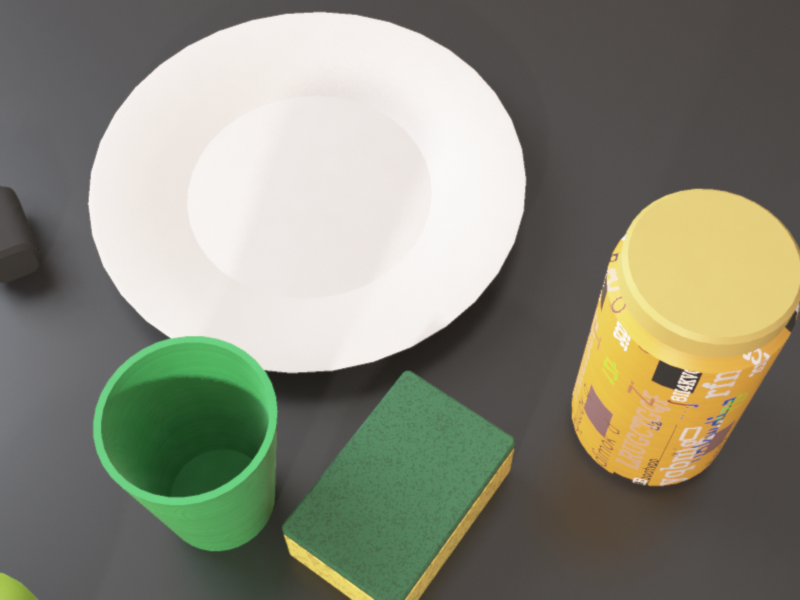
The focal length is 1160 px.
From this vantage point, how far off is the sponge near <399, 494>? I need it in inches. 20.0
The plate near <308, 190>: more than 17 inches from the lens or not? yes
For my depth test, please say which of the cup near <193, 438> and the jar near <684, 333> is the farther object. cup
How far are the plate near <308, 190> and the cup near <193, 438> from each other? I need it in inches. 6.2
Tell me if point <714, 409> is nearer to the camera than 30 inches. yes
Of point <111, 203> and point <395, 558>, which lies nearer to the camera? point <395, 558>
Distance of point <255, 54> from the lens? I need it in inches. 26.0
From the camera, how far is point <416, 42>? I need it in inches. 25.9
